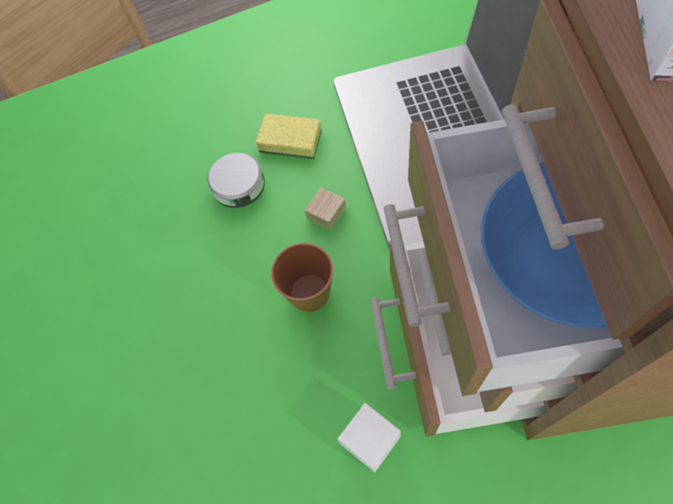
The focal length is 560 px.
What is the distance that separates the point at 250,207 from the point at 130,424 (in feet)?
1.155

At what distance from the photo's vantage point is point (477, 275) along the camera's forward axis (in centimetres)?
52.4

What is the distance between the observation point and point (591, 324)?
1.480 feet

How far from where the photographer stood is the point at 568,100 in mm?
381

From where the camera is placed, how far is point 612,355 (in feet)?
1.416

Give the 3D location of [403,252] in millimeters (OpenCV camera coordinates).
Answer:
(58, 0, 486)

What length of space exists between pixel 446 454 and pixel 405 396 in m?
0.084

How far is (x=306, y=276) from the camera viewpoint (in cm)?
79.8

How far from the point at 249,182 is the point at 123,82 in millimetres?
362

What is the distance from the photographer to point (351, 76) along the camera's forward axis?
94.6 cm

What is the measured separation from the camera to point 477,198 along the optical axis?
560 millimetres

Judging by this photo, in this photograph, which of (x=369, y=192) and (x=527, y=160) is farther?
(x=369, y=192)

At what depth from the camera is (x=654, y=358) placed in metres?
0.349

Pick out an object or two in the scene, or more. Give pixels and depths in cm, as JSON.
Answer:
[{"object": "block", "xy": [325, 208], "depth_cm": 81.9}, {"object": "cup", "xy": [303, 275], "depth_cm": 79.7}, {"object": "cube", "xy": [369, 437], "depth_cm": 64.7}, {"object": "can", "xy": [235, 180], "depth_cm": 84.5}]

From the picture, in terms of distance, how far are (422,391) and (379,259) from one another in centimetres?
24.3

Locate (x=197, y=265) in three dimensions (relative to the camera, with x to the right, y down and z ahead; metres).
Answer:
(-0.206, 0.021, 0.826)

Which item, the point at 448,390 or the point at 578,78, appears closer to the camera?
the point at 578,78

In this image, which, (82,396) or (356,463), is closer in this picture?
(356,463)
